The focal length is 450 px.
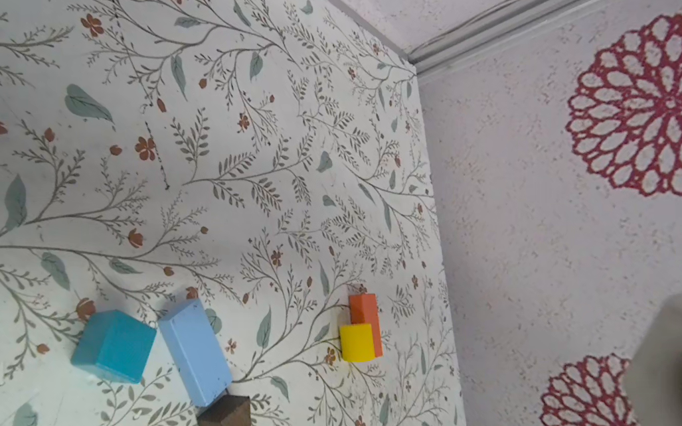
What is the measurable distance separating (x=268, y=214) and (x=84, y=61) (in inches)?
7.13

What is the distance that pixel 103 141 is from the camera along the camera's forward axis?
0.873 ft

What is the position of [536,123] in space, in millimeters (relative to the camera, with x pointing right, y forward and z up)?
(270, 709, 118)

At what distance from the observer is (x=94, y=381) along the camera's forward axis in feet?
0.760

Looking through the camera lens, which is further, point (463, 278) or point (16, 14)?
point (463, 278)

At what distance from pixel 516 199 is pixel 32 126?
0.640 m

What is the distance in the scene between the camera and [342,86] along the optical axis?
0.541m

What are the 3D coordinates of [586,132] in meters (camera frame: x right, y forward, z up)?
(0.318, 0.674, 0.099)

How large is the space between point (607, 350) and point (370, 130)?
0.402 metres

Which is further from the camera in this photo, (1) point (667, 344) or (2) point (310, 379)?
(2) point (310, 379)

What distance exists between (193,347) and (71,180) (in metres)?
0.123

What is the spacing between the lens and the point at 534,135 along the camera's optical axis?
70.9 cm

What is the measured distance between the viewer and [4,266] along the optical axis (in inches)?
8.04

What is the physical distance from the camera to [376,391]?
1.557ft

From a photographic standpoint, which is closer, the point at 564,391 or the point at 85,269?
the point at 85,269

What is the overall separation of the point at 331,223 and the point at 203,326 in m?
0.205

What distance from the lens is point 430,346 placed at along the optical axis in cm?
59.8

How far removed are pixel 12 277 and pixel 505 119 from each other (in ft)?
2.247

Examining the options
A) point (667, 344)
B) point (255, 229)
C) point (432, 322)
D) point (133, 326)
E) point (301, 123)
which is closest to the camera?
point (667, 344)

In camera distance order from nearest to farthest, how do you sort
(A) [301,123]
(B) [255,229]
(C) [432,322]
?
(B) [255,229]
(A) [301,123]
(C) [432,322]

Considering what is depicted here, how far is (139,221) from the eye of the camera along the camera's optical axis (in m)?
0.277

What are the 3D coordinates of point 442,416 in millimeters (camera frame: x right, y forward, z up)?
(124, 590, -244)

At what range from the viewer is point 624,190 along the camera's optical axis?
2.112 ft
